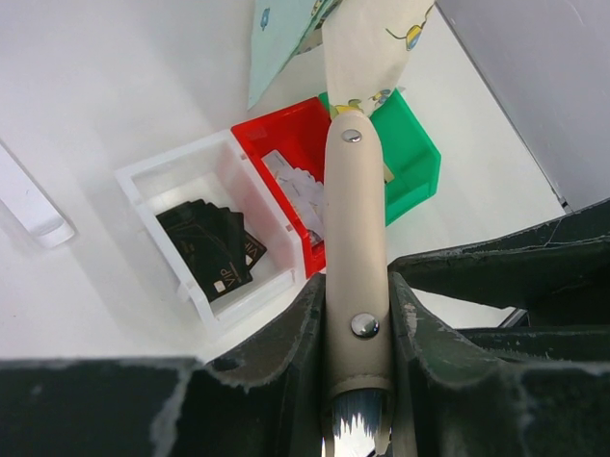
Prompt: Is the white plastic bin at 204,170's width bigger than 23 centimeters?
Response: No.

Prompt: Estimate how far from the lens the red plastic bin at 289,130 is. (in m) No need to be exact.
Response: Approximately 0.51 meters.

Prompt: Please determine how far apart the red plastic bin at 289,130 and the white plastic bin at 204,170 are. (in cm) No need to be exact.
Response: It comes to 11 centimeters.

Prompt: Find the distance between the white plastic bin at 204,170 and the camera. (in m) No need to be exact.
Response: Around 0.47 meters.

